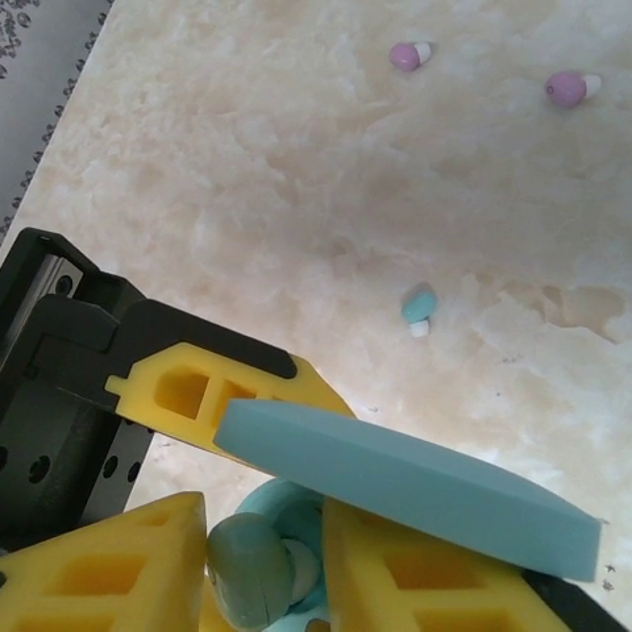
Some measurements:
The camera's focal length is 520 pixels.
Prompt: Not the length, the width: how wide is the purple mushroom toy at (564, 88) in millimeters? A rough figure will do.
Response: 19

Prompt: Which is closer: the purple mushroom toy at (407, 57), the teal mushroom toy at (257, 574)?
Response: teal mushroom toy

